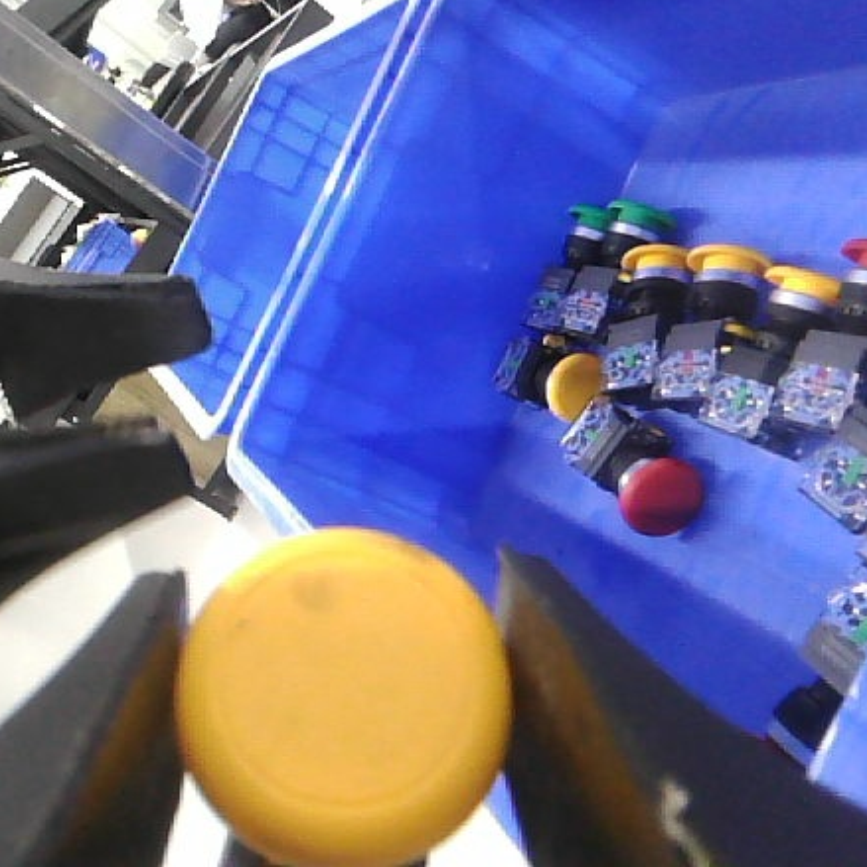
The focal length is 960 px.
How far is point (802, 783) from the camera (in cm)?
7.0
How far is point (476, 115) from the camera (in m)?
0.563
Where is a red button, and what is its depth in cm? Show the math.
Pixel: (660, 500)
Endpoints: (632, 527), (692, 467)
Size in the image = sqrt((692 - 632)^2 + (527 - 467)^2) = 85 px
Physical size ≈ 3.7 cm
Distance from the camera = focal length * physical size / size in the image = 960 * 3.7 / 85 = 41.8 cm
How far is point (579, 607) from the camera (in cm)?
9.9
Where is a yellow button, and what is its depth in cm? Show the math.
Pixel: (344, 680)
Endpoints: (178, 698), (508, 698)
Size in the image = 508 - 178 = 330 px
Physical size ≈ 3.4 cm
Distance from the camera = focal length * physical size / size in the image = 960 * 3.4 / 330 = 9.9 cm
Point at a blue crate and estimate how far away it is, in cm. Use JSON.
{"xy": [753, 78], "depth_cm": 49.2}
